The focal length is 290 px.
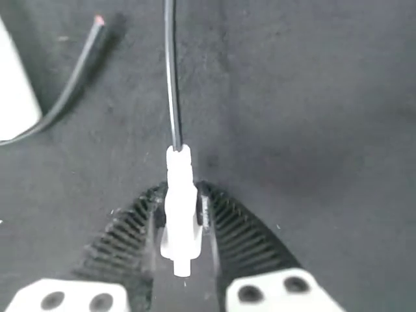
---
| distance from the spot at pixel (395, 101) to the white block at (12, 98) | 6.0 in |
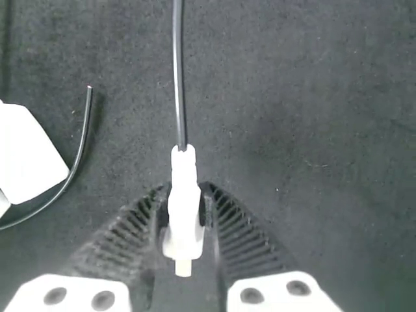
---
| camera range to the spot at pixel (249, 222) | 4.0 in |
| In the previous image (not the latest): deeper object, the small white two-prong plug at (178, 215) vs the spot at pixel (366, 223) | The spot at pixel (366, 223) |
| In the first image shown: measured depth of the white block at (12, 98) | 4.5 in |
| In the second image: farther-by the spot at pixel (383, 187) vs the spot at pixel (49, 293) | 4.1 in |
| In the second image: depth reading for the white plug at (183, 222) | 4.6 in |
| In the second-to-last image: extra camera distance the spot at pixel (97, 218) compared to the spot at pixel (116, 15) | 1.7 in |
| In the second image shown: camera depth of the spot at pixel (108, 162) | 6.8 in |
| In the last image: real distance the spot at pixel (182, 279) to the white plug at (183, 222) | 3.2 in |
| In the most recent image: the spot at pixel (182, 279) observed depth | 7.1 in |
